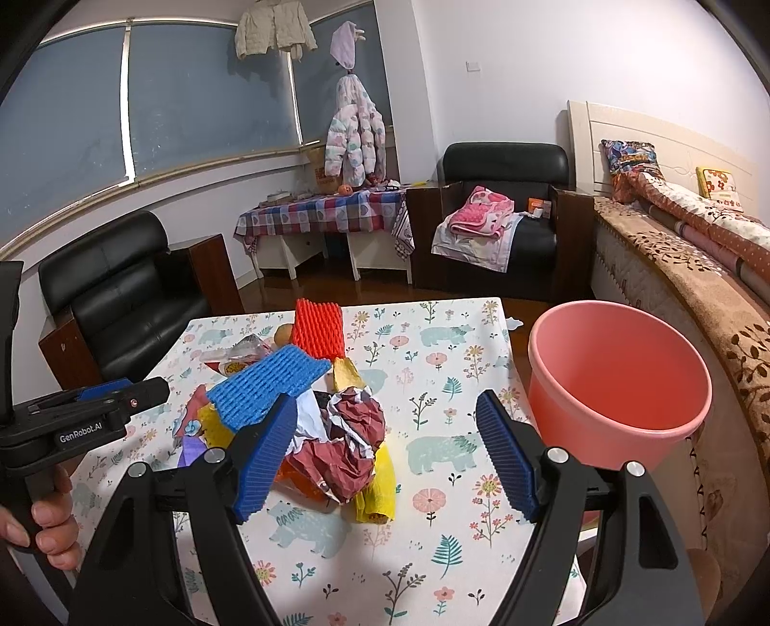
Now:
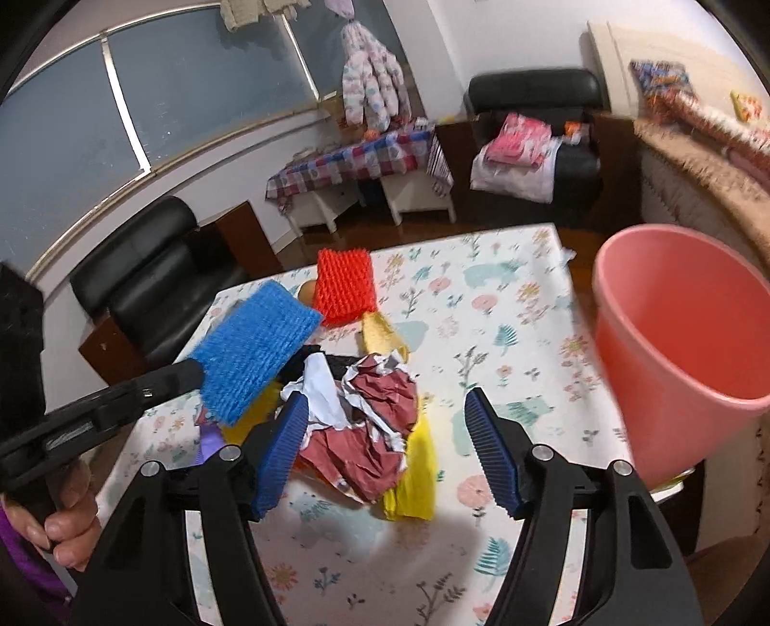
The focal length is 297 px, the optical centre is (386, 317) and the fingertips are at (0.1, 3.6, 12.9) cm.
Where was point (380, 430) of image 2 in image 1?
[357, 443]
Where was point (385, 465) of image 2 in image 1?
[360, 468]
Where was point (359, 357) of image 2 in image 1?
[331, 392]
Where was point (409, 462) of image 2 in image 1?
[376, 472]
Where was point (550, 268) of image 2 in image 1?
[494, 333]
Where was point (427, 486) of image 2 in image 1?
[389, 494]
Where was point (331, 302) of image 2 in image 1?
[306, 346]
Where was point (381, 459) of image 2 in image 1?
[358, 464]
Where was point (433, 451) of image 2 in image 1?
[392, 470]
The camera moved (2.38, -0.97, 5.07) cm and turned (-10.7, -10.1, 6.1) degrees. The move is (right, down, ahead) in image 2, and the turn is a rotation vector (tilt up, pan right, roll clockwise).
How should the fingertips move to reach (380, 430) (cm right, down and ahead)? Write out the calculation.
Match in image 1: (357, 443)
Lens distortion: too large to triangulate
Estimated depth ≈ 14.1 cm
Right of the camera ≈ -0.3 cm
Down from the camera ≈ 5.6 cm
From the fingertips = (right, down, depth) - fingertips = (-0.3, 5.6, 14.1) - (0.1, 3.6, 12.9) = (-0.4, 2.0, 1.2) cm
If I closed now, would that point be between the fingertips? no
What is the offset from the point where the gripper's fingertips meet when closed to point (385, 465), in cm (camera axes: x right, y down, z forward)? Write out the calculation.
Match in image 1: (360, 468)
Lens distortion: too large to triangulate
Estimated depth ≈ 12.7 cm
Right of the camera ≈ -0.1 cm
Down from the camera ≈ 6.9 cm
From the fingertips = (right, down, depth) - fingertips = (-0.1, 6.9, 12.7) - (0.1, 3.6, 12.9) = (-0.2, 3.3, -0.2) cm
If I closed now, would that point be between the fingertips? no
